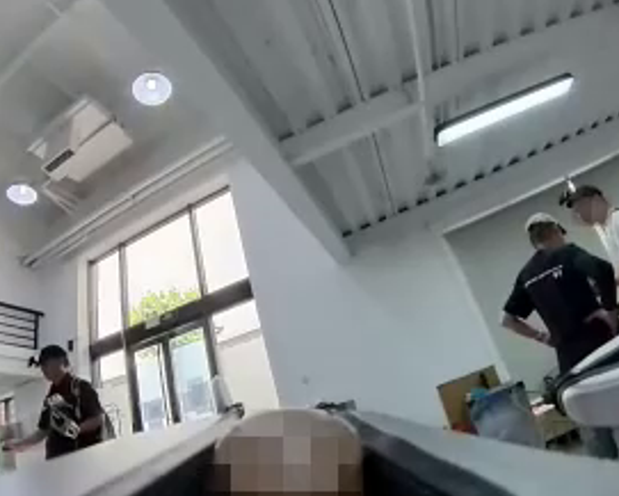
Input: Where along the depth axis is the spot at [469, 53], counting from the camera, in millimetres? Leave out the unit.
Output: 2160
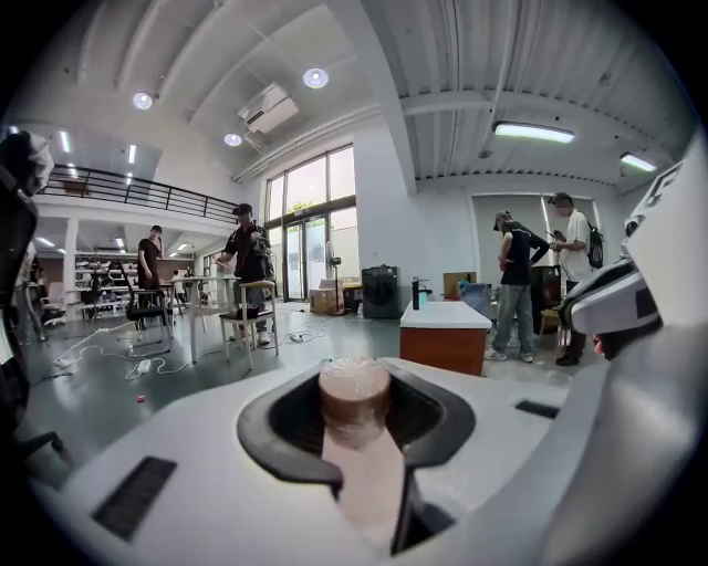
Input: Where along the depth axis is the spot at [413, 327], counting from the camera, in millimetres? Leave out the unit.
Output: 744
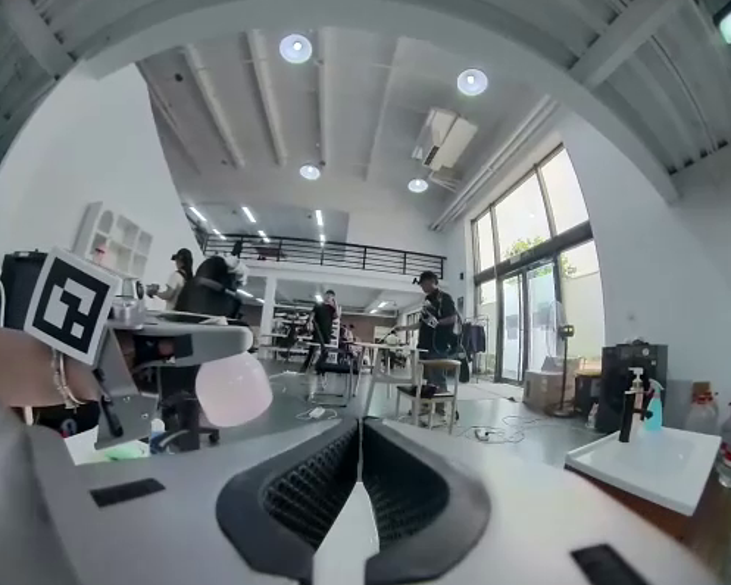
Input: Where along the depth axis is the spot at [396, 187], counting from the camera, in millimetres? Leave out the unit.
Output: 7113
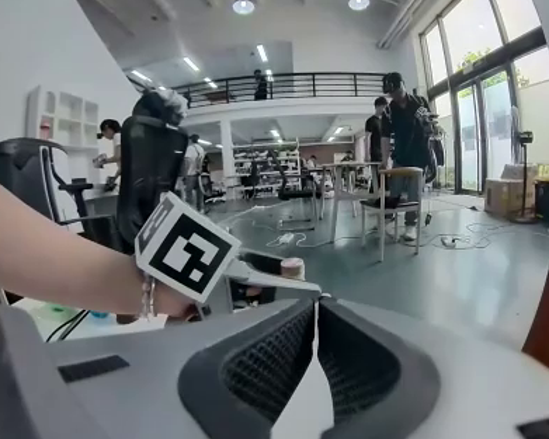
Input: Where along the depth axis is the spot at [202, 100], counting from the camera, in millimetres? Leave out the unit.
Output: 5977
